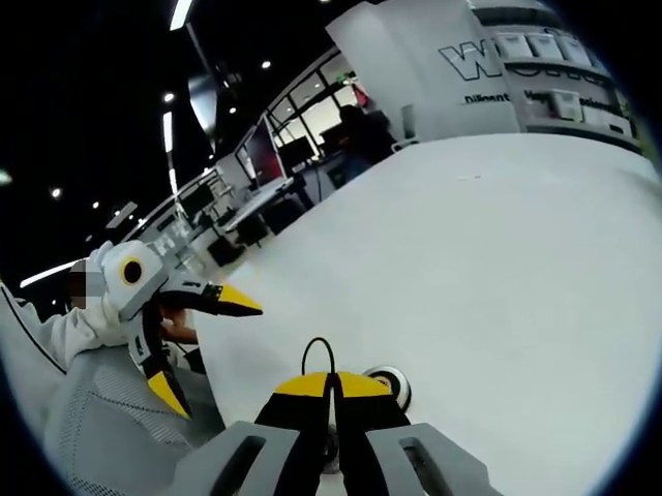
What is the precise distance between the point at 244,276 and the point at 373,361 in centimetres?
40.5

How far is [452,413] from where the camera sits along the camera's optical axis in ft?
0.358

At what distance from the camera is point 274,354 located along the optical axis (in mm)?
239

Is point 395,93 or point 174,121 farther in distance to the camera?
point 174,121

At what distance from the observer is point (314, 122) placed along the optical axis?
3.017 m

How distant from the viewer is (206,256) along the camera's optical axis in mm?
3091

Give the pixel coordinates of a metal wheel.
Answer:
[390, 383]

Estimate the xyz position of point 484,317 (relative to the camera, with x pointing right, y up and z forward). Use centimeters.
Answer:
(13.3, -4.8, 15.6)

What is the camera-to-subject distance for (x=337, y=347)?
21.1cm

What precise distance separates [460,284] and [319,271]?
0.716 ft

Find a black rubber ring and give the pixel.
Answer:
(318, 357)

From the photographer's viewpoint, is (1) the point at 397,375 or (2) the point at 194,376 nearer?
(1) the point at 397,375

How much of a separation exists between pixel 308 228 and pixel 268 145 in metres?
0.322

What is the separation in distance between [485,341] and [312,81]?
3.761 m

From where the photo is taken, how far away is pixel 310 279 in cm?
34.3

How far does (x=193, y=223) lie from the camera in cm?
293.5

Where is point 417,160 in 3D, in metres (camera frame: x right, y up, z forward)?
(0.298, 0.366, 0.675)

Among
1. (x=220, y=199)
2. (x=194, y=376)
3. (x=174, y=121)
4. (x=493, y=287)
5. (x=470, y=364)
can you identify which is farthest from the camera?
(x=220, y=199)

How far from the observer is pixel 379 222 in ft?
1.313
